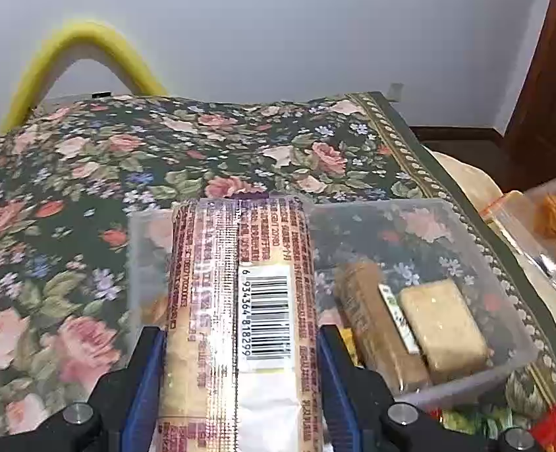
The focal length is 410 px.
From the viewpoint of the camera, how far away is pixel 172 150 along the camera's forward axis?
1.534 ft

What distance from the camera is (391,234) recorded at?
1.103 ft

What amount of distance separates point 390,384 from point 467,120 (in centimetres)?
212.5

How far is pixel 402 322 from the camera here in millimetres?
272

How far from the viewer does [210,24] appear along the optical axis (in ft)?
4.001

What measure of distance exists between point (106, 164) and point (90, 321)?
0.650ft

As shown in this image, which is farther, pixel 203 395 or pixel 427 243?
pixel 427 243

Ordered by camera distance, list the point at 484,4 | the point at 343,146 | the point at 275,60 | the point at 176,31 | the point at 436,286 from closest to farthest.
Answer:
the point at 436,286 < the point at 343,146 < the point at 176,31 < the point at 275,60 < the point at 484,4

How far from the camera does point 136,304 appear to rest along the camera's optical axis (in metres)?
0.212

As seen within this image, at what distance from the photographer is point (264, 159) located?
48.9 centimetres

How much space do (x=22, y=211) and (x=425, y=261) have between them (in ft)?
1.330

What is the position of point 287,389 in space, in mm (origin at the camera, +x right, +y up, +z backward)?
(3, -42, -99)

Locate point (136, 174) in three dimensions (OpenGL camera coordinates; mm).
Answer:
(-142, 53, -388)

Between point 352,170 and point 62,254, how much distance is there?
0.353 meters

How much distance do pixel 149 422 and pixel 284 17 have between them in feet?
4.742

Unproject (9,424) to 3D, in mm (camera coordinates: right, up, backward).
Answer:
(-175, -132, -200)

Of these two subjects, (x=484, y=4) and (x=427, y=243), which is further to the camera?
(x=484, y=4)

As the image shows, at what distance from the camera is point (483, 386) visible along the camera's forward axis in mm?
225

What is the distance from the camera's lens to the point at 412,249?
360mm

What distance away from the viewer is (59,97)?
1.165 meters

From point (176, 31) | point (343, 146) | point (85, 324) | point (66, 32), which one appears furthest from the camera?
point (176, 31)

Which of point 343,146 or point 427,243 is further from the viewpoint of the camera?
point 343,146

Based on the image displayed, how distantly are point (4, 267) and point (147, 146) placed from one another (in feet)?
0.733
